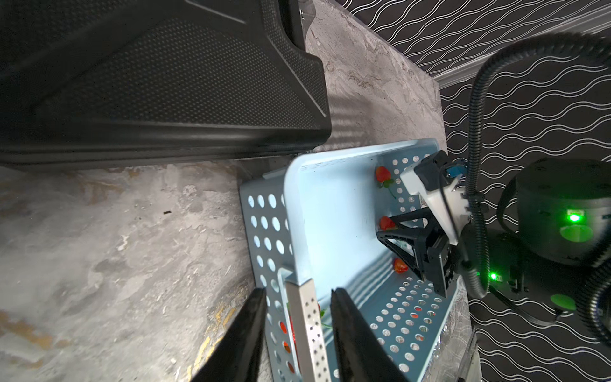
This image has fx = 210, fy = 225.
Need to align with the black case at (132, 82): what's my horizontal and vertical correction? 2.8in to the left, 3.3in up
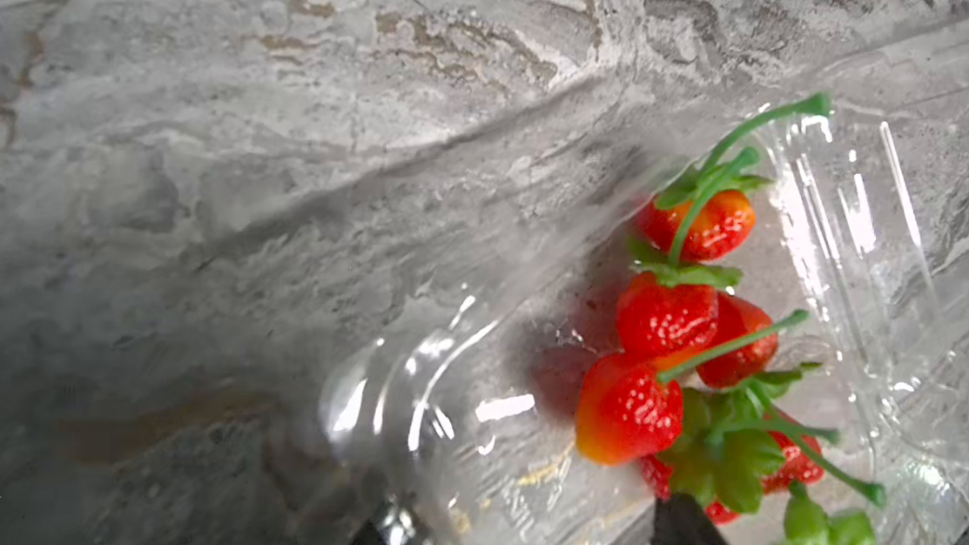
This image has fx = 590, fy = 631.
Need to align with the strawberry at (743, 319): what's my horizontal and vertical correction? 1.8in to the right, 0.2in up
